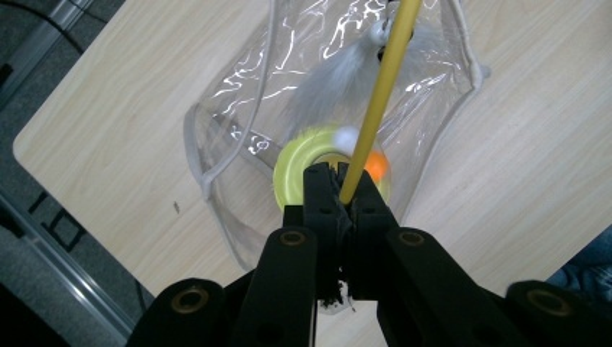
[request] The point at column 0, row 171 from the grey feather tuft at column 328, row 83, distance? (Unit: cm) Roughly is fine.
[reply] 134 centimeters
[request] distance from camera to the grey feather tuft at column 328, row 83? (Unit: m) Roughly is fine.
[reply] 0.37 meters
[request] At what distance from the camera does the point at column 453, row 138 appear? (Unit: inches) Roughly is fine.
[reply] 14 inches
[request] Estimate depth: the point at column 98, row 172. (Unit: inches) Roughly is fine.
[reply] 16 inches
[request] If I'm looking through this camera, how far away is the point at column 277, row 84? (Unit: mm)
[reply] 374 millimeters
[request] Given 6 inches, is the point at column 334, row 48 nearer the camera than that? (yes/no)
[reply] No
